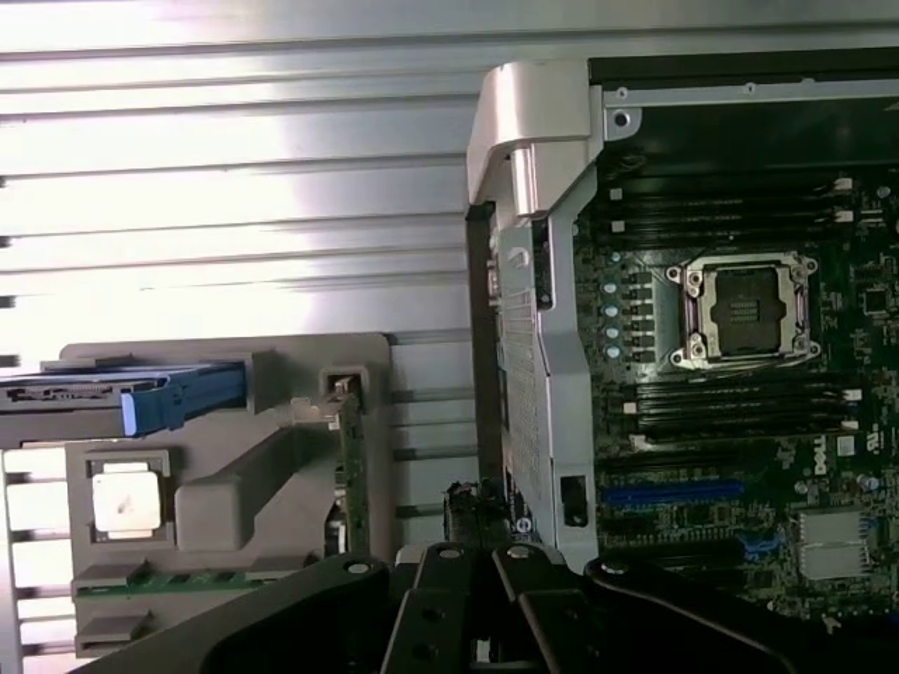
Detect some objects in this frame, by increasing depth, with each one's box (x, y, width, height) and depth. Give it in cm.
open computer chassis: [468, 49, 431, 579], 35.6 cm
green expansion card: [575, 168, 324, 458], 36.2 cm

